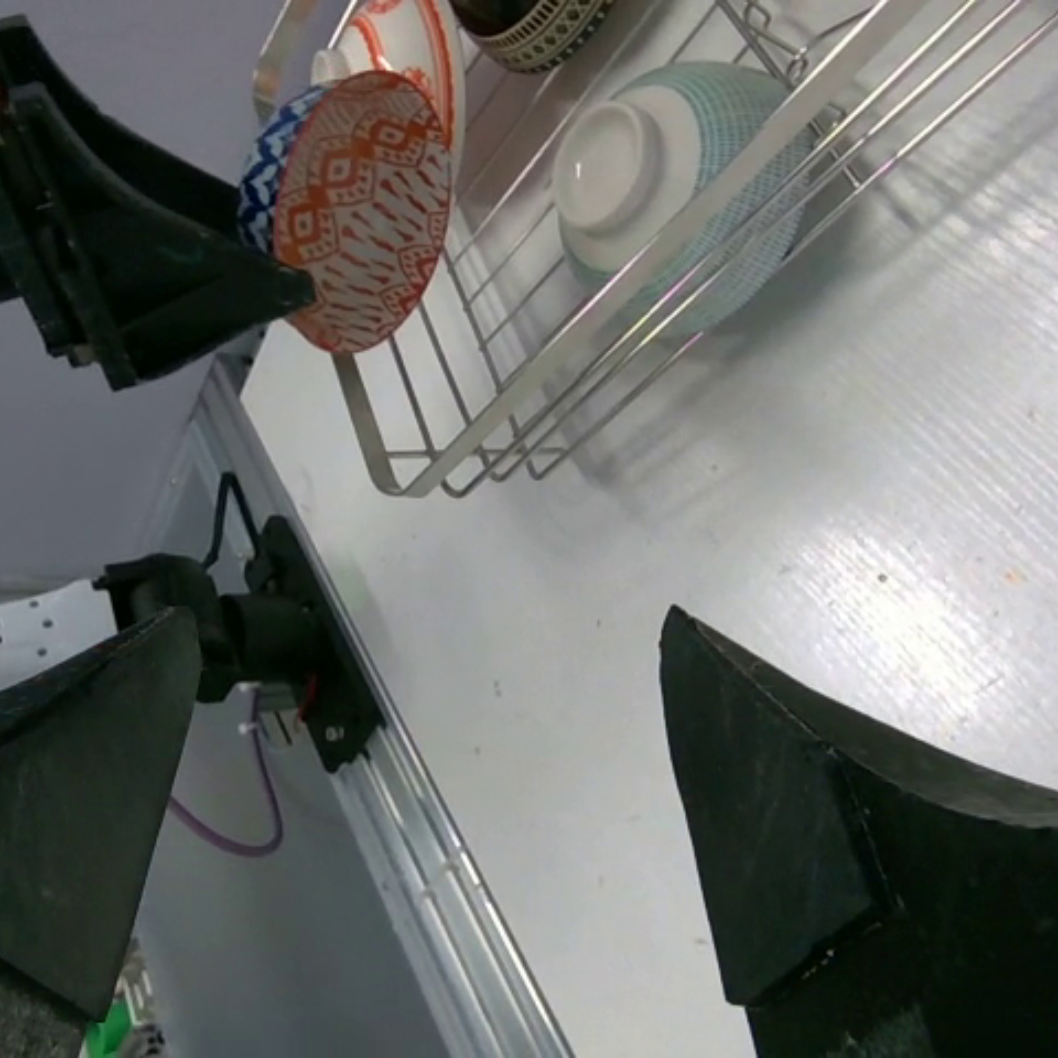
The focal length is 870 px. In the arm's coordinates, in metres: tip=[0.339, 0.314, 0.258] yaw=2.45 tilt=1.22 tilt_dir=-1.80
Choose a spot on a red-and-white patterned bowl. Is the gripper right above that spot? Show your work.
Red-and-white patterned bowl: at (366, 186)
Where the gripper would land: (980, 631)
Error right in the image ≈ -0.157 m
Error up in the image ≈ 0.177 m
Image right, in the arm's axes = (cos(yaw), sin(yaw)) = (cos(2.45), sin(2.45)) = (-0.770, 0.638)
Image up, in the arm's axes = (-sin(yaw), cos(yaw)) = (-0.638, -0.770)
Move = error right × image right + error up × image up = -0.157 × (-0.770, 0.638) + 0.177 × (-0.638, -0.770) = (0.008, -0.236) m
Target = tip + move = (0.339, 0.314) + (0.008, -0.236) = (0.347, 0.078) m
Length of the move = √(0.008² + (-0.236)²) = 0.236 m
Lined up (within 0.02 m)? 0.236 ≥ 0.02, so no
